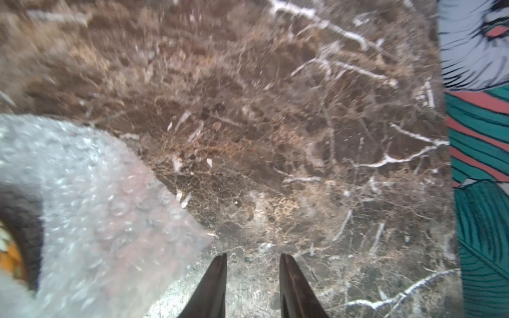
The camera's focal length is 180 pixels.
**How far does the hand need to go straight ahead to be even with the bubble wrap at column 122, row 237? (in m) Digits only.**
0.049

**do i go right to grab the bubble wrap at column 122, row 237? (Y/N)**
N

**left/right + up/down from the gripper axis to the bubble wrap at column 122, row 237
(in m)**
left 0.114, down 0.037

